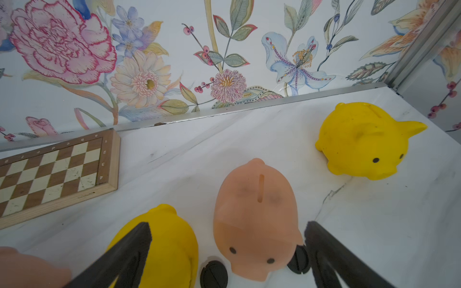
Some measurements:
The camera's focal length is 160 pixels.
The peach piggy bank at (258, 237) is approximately 95 mm in width.
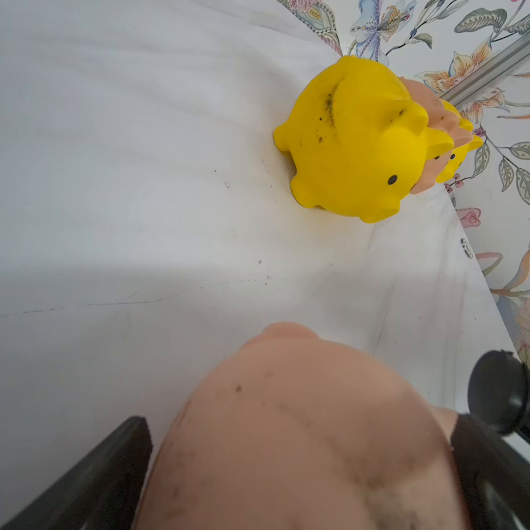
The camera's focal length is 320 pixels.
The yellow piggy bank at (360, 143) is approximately 104 mm in width.
